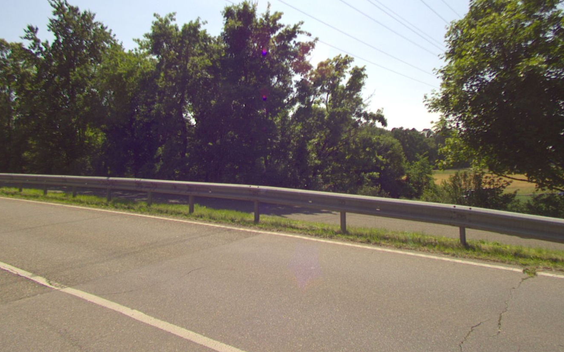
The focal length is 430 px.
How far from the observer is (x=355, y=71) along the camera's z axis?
17.1m

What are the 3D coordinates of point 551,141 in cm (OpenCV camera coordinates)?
(680, -87, 1115)

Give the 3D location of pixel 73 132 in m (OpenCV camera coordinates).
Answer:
(-12.17, -2.42, 24.15)

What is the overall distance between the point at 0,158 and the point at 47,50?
359 inches

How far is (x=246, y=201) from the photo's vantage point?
29.2ft

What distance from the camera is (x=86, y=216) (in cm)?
1042

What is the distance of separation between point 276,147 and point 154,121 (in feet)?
18.3

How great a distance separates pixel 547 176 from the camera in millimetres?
11907

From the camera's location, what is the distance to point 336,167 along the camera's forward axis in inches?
733

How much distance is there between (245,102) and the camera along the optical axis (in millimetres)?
17480

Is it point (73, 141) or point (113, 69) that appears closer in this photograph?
point (113, 69)

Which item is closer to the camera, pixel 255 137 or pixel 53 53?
pixel 255 137

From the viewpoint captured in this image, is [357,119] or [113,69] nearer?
[357,119]

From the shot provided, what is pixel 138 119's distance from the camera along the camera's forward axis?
20138 millimetres

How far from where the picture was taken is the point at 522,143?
11833 millimetres

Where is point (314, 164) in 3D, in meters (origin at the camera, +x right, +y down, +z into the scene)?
(1.25, -0.46, 16.71)

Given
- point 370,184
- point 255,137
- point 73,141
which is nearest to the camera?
point 255,137

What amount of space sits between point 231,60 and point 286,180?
4.86 m

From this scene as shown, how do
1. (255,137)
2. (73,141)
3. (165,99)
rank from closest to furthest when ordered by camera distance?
(255,137) → (165,99) → (73,141)

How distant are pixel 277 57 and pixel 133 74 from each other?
20.5 ft

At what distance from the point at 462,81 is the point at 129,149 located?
1573cm

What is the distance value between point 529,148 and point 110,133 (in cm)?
2082

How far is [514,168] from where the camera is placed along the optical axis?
41.2 feet
